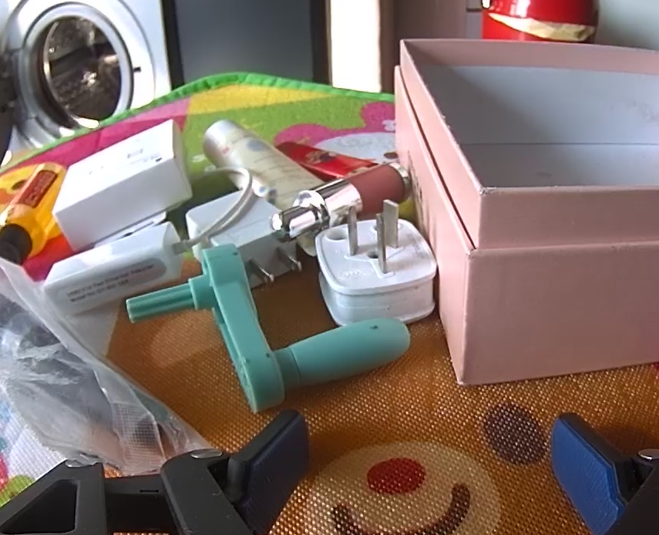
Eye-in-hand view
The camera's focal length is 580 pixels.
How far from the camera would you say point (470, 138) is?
319 millimetres.
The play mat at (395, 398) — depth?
176 millimetres.
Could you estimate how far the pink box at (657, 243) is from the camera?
142 millimetres.
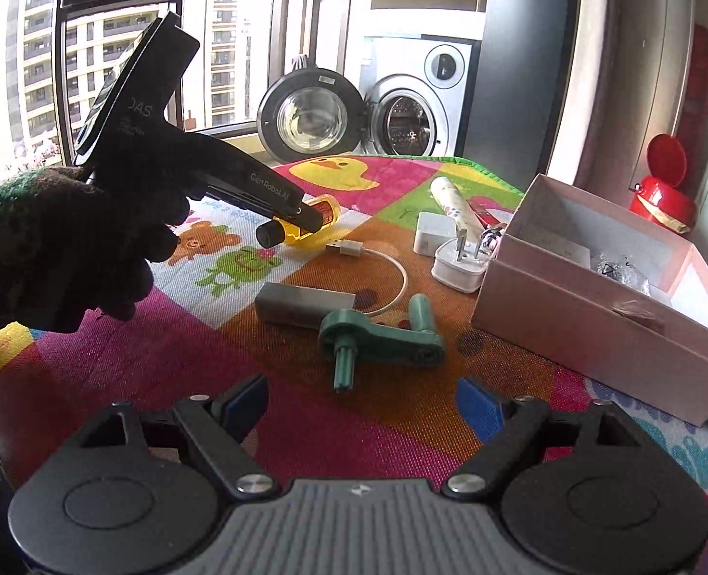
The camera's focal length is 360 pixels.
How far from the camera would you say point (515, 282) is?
194 millimetres.
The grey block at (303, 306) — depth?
204 millimetres.
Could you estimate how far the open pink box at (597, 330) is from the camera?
174 millimetres.
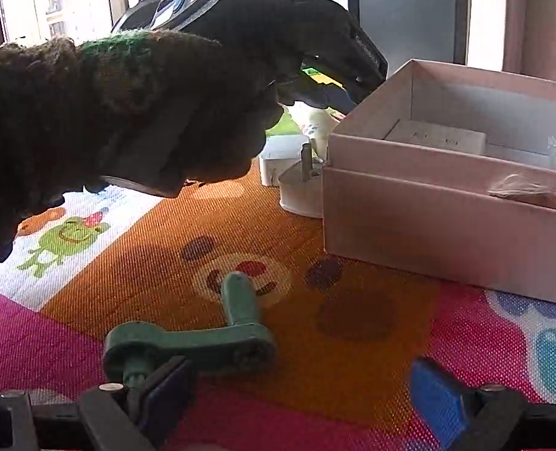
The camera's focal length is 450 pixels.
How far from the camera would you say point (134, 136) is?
195 millimetres.
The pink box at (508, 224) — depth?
184 millimetres.
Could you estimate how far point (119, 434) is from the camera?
71 millimetres.
